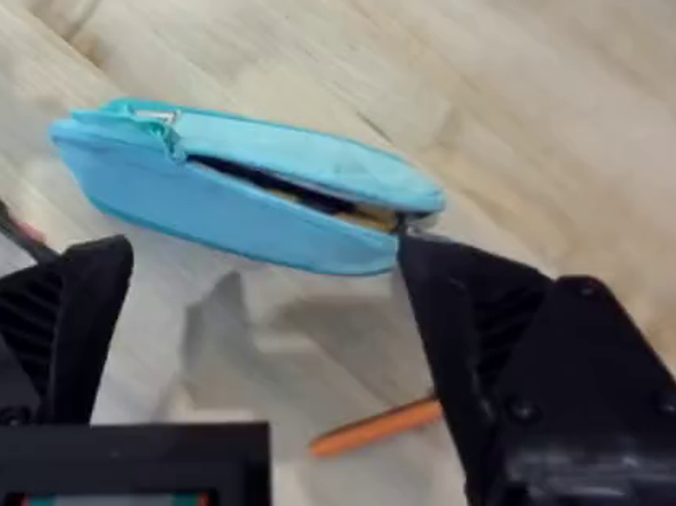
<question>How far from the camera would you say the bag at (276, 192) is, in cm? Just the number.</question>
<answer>33.4</answer>
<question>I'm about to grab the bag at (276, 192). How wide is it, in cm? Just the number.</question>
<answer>8.3</answer>
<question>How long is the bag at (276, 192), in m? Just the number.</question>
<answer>0.212</answer>
